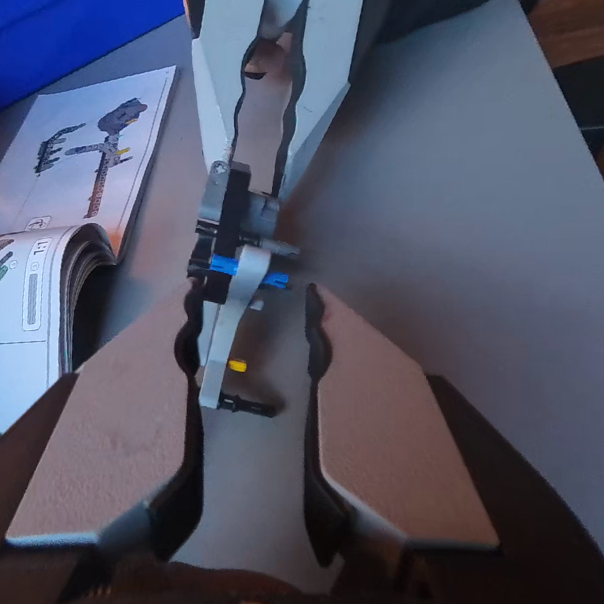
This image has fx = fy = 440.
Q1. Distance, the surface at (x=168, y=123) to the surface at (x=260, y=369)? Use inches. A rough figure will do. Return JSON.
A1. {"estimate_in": 8}

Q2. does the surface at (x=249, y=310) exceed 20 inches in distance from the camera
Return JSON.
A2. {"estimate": false}

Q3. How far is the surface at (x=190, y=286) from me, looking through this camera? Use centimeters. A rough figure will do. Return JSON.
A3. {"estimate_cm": 12}

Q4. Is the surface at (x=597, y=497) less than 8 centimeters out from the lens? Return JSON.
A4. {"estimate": false}

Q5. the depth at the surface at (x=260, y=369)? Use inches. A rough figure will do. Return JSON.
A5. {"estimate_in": 8}

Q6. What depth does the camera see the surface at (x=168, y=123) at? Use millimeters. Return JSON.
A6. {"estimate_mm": 311}

